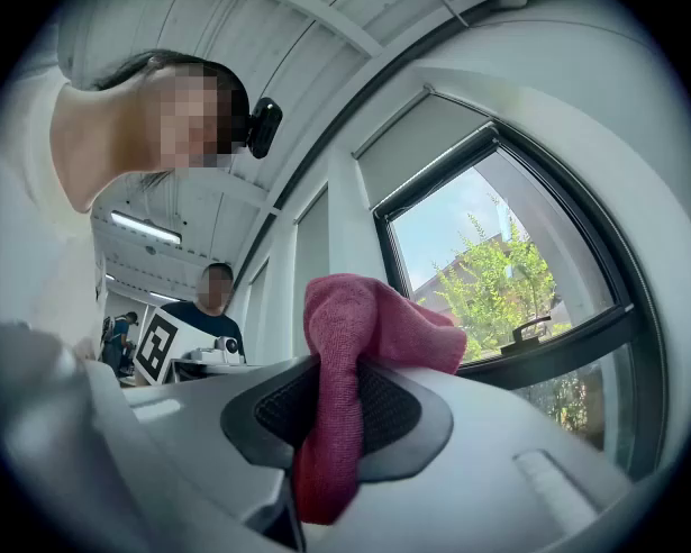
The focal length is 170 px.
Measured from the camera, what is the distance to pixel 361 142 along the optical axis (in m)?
1.076

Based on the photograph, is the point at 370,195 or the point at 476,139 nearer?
the point at 476,139

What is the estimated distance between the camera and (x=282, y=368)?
82 millimetres

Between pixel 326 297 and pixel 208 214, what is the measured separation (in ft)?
8.476

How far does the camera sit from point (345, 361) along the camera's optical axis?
0.317 ft

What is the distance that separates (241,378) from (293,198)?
1.768 metres

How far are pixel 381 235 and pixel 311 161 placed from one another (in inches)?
42.09

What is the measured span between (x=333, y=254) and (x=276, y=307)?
32.43 inches

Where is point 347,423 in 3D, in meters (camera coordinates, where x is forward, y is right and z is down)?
(0.083, 0.001, 0.088)

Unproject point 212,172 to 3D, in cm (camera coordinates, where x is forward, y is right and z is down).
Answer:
(133.1, -138.5, -108.0)

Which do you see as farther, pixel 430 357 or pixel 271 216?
pixel 271 216

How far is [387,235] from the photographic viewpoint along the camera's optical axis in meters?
0.803

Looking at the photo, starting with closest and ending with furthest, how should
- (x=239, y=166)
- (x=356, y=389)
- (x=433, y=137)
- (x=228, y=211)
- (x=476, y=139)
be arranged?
1. (x=356, y=389)
2. (x=476, y=139)
3. (x=433, y=137)
4. (x=239, y=166)
5. (x=228, y=211)

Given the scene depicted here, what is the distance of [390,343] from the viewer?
105mm

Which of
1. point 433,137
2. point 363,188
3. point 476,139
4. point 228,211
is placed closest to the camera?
point 476,139

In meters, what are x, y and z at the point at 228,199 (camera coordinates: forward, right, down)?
(1.672, -1.385, -0.908)

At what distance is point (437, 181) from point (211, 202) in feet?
7.693

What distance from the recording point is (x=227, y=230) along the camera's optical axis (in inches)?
81.72

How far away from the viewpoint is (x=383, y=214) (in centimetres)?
85.8

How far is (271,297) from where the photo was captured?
126.8 centimetres

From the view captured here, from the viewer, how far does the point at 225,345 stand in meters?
0.163

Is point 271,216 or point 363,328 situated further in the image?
point 271,216

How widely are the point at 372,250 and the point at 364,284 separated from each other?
24.53 inches
